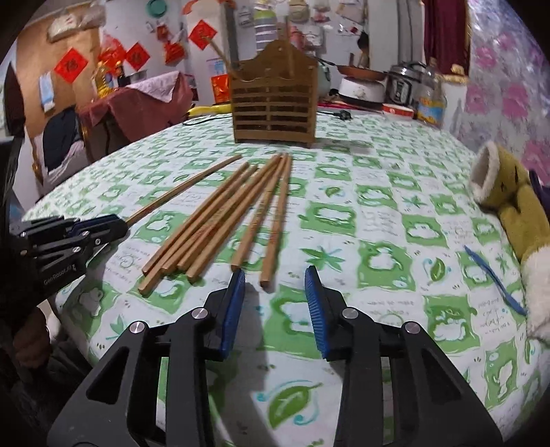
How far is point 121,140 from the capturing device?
1.73m

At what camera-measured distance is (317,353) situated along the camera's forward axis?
0.09 metres

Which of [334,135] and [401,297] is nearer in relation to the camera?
[401,297]

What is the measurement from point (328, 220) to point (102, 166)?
1.561ft

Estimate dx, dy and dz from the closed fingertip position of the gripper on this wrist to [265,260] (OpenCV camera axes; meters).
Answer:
(-0.008, -0.010, 0.008)

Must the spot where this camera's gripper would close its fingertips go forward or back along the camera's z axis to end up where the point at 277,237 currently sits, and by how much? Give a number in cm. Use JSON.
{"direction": "forward", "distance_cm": 2.8}

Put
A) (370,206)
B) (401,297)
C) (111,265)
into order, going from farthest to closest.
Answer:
(370,206) > (111,265) > (401,297)

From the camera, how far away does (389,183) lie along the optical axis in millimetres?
223

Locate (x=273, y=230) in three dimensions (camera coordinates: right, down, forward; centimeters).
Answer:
(-0.2, 0.8, 16.2)

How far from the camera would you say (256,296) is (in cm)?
11.7

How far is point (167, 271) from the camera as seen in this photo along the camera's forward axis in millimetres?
125

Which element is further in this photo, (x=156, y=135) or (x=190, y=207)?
(x=156, y=135)

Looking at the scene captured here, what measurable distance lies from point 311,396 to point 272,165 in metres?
0.24

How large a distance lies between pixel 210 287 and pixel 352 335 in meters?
0.09

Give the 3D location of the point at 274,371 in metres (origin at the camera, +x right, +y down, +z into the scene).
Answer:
(0.000, 0.070, 0.080)

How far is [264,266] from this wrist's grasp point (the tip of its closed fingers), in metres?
0.01

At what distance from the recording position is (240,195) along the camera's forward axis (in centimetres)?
20.3

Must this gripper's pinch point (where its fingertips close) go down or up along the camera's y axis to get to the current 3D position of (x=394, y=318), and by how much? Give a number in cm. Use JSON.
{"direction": "down", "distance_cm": 2.0}

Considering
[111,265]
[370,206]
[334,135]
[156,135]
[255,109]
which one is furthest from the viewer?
[156,135]

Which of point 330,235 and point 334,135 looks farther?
point 334,135

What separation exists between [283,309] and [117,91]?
5.965 ft

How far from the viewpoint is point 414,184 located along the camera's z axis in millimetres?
222

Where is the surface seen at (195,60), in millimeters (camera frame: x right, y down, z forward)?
(-1021, -2025, 1980)

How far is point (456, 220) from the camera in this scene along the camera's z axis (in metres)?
0.16

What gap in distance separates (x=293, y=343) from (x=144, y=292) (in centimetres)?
9.7

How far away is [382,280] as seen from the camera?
4.73 inches

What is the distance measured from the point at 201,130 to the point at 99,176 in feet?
0.91
